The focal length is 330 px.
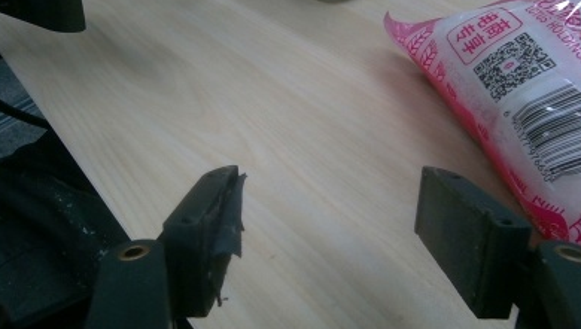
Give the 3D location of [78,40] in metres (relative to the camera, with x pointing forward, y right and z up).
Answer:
(0.229, -0.148, 0.087)

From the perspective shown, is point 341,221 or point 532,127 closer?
point 532,127

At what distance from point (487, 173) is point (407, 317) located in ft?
0.25

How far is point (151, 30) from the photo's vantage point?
0.751ft

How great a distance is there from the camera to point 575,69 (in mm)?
103

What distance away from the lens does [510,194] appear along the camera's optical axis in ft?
0.45

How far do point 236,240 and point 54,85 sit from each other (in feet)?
0.64

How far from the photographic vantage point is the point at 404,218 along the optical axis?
0.449 ft

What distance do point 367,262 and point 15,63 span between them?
25.7 centimetres

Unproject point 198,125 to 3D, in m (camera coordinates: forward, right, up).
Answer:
(0.176, -0.049, 0.021)

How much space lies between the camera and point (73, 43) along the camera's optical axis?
0.748 feet

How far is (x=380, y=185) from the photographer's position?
0.481 ft

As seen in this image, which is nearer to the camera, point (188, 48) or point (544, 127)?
point (544, 127)

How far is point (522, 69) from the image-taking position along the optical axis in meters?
0.11

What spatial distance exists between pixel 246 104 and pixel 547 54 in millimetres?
135

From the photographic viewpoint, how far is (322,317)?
11.9cm

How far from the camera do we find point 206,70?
0.656 feet

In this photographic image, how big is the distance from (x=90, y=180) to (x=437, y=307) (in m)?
0.17

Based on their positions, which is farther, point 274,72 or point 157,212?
point 274,72

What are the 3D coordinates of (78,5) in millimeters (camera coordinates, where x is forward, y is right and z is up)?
(143, -92, 70)

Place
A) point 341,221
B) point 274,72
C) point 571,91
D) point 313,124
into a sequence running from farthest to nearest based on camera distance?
point 274,72 → point 313,124 → point 341,221 → point 571,91

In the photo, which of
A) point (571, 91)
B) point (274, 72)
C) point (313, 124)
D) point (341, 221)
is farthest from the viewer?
point (274, 72)

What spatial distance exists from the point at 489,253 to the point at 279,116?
128 mm
